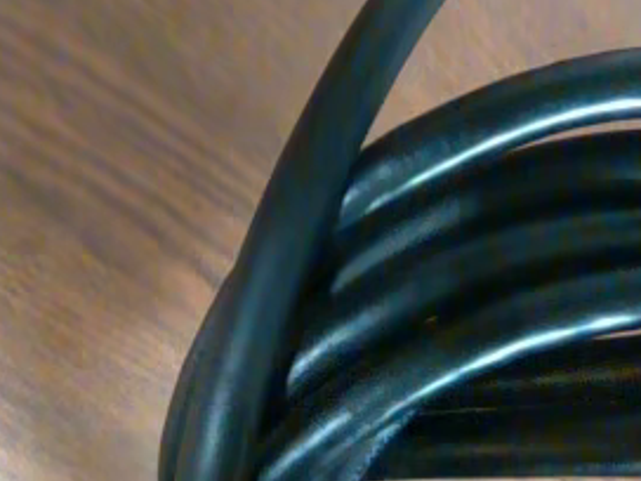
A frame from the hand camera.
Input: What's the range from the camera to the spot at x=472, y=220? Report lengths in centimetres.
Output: 8.7cm
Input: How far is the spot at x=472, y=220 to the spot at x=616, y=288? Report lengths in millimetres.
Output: 16mm
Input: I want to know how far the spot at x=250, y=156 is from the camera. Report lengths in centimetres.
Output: 20.1cm
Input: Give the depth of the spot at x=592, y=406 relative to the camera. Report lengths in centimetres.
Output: 8.1cm
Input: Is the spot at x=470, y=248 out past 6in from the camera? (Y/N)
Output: N
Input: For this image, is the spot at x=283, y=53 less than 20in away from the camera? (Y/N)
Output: Y
